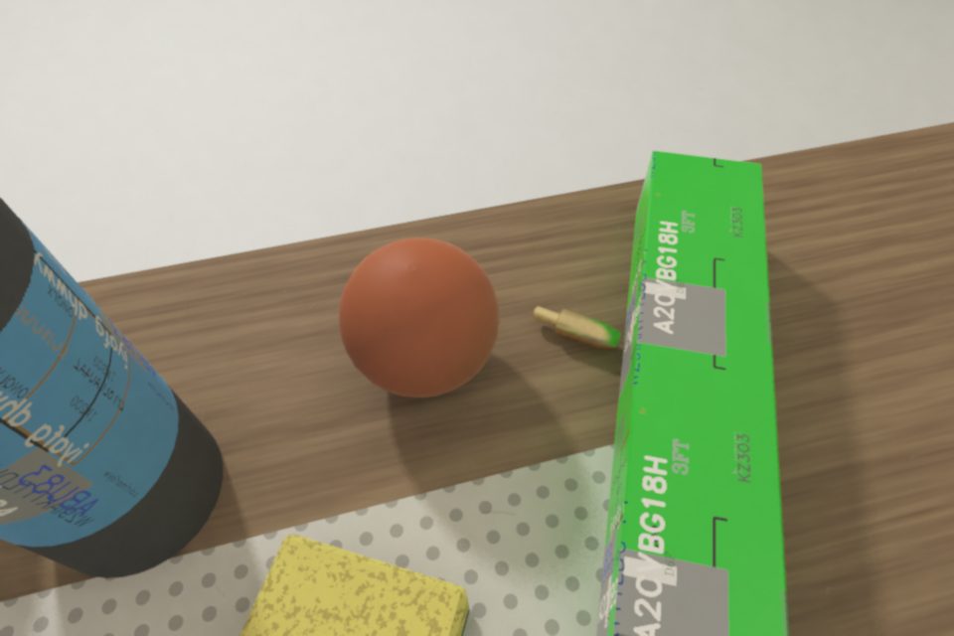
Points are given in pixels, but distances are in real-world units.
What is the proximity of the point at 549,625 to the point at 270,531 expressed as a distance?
9.8 cm

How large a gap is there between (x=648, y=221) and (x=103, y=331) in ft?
0.607

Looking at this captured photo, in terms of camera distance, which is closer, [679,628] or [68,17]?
[679,628]

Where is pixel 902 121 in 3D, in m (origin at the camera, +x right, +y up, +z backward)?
(1.040, 0.479, -1.550)

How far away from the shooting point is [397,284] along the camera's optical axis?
20.4 cm

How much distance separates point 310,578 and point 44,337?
0.097 metres

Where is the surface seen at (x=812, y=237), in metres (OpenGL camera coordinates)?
(0.151, 0.037, -0.286)

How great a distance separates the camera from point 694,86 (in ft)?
5.376

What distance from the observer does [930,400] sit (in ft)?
0.788

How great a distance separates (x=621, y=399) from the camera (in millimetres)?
231

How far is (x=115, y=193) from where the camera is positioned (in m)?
1.458

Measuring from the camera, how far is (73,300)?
0.148 m

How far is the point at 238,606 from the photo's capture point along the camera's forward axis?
203 mm

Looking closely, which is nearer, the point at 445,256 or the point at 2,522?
the point at 2,522

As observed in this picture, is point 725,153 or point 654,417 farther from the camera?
point 725,153

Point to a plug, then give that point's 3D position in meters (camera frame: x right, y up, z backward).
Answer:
[579, 328], at (0.040, -0.004, -0.249)

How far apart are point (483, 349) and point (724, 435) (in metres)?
0.081

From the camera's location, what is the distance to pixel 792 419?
0.777ft
